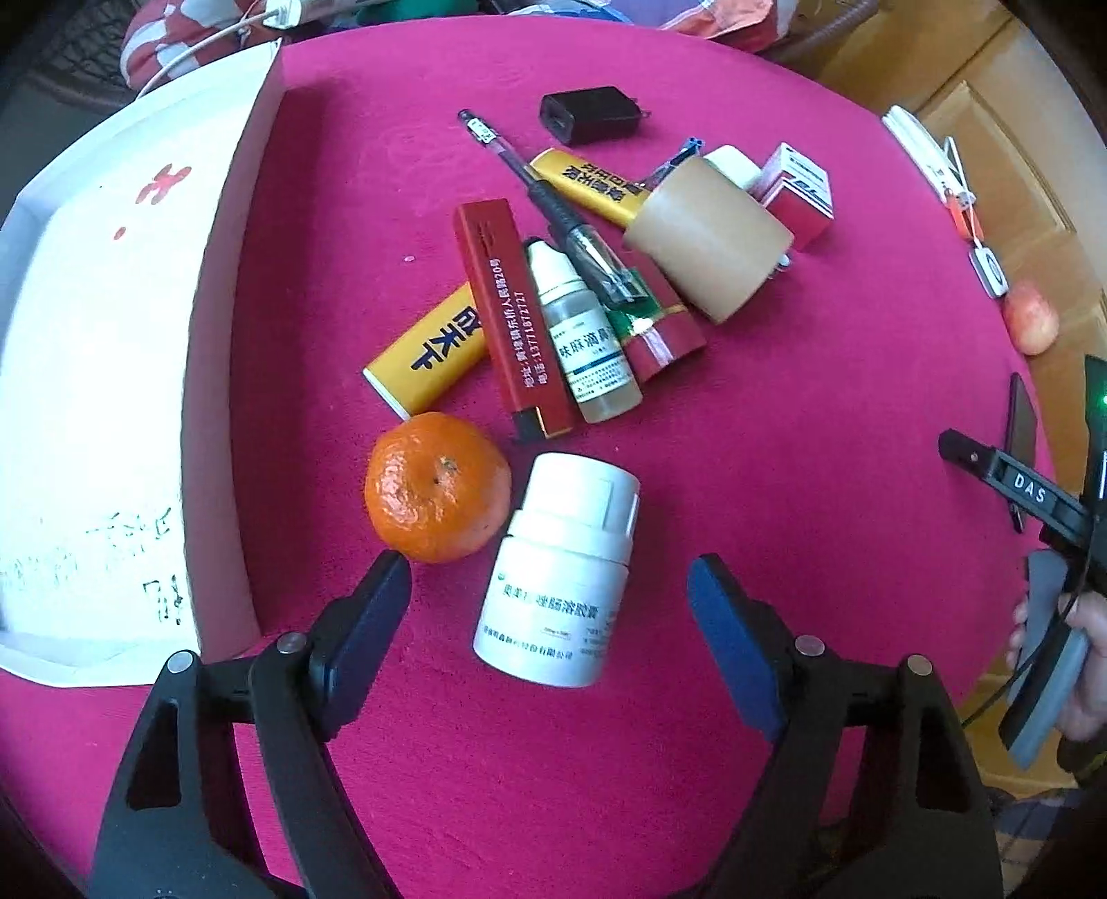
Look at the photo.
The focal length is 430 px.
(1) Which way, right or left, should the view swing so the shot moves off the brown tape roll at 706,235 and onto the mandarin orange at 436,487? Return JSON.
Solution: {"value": "left"}
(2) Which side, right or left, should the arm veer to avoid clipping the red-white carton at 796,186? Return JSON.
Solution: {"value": "left"}
